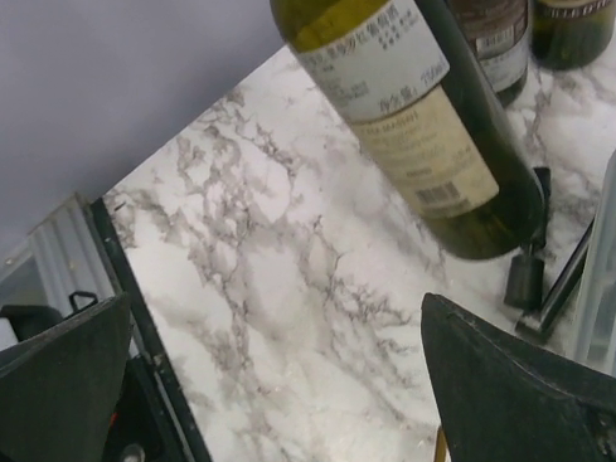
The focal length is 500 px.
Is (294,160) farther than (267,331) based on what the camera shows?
Yes

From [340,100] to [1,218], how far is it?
0.594 metres

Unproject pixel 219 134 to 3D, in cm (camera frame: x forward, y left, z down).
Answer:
(63.0, 11.3, -12.3)

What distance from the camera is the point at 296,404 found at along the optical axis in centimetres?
44.9

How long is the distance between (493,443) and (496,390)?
0.036ft

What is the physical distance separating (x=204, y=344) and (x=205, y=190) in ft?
0.623

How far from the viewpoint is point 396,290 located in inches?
18.06

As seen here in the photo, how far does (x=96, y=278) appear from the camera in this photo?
0.610 m

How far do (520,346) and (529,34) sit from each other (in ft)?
1.504

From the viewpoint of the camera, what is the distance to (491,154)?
266mm

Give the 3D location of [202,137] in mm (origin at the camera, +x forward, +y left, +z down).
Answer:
(640, 138, -121)

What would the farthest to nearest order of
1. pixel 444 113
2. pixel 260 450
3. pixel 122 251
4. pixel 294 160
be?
1. pixel 122 251
2. pixel 294 160
3. pixel 260 450
4. pixel 444 113

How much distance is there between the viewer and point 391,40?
21.9cm

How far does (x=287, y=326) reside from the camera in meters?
0.485

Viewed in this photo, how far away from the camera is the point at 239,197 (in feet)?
1.889

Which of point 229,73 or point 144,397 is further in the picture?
point 229,73

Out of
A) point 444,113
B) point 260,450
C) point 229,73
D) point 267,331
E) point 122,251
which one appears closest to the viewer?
point 444,113

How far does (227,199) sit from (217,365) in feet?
0.634

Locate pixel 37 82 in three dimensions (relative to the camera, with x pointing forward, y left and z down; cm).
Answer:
(55.8, 31.2, -17.1)

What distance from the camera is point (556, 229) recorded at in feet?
1.403

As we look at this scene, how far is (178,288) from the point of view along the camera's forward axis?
55.5 cm

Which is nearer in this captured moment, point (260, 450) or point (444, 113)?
point (444, 113)

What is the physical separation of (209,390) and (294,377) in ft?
0.304
